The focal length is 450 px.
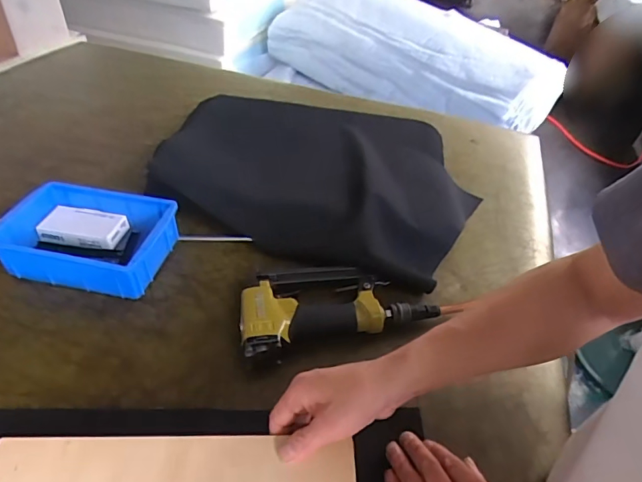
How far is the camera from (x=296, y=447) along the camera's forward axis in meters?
0.404

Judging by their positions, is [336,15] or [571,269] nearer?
[571,269]

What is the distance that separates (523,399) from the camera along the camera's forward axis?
520 millimetres

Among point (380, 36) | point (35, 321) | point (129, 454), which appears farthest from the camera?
point (380, 36)

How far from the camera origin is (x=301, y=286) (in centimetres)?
59.8

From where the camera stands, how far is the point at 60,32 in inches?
58.71

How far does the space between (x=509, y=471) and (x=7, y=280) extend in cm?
62.8

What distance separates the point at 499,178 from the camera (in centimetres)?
85.6

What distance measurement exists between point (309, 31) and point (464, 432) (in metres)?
1.969

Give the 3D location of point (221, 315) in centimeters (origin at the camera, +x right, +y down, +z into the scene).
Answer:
(-12.5, 9.4, 57.5)

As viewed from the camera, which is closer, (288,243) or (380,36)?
(288,243)

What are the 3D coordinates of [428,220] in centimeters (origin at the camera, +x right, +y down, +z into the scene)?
(16.8, -3.2, 70.0)

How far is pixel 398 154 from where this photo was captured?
2.710ft

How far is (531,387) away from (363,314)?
0.214 m

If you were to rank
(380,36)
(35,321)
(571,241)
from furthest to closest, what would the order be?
(571,241) > (380,36) > (35,321)

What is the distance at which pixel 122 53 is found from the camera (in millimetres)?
1071

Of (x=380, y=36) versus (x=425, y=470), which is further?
(x=380, y=36)

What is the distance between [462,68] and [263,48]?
904mm

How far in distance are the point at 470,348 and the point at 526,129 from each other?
1891 mm

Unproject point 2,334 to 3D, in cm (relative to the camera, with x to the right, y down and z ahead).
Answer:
(-36.2, 10.7, 52.3)

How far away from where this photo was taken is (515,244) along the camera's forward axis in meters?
0.715

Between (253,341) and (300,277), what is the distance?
0.421 ft

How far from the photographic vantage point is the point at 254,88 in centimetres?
104.7
